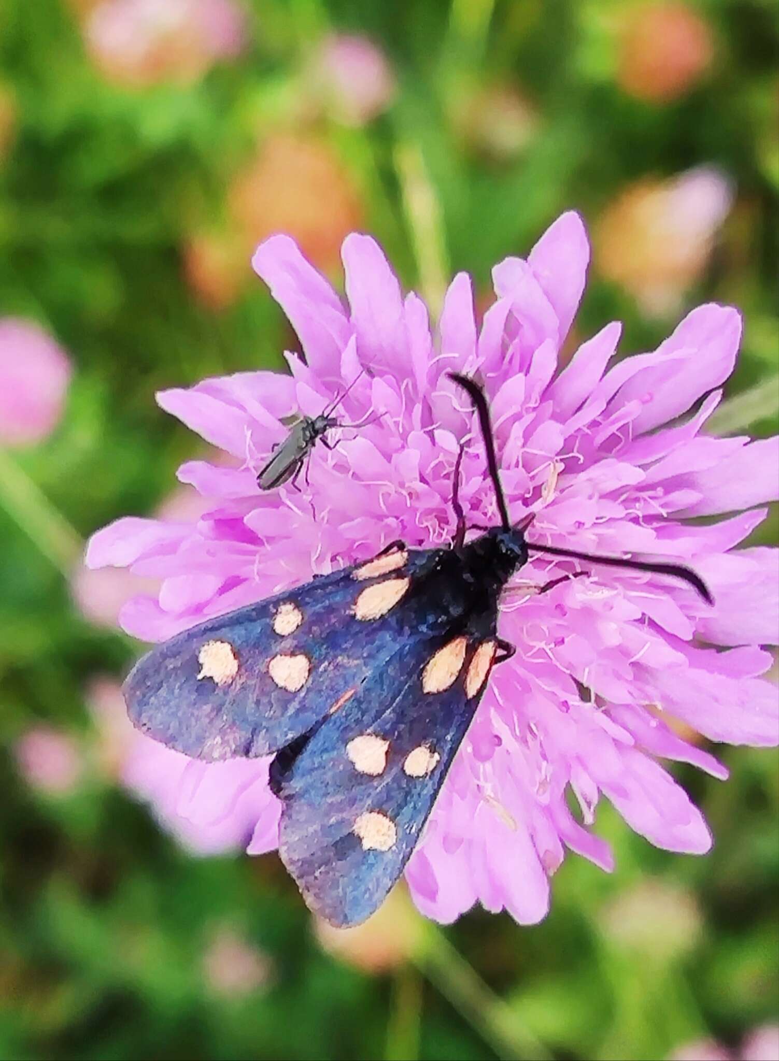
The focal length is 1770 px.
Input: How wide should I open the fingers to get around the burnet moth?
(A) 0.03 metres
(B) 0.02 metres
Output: B
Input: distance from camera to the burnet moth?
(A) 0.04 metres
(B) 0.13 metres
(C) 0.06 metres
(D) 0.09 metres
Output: D
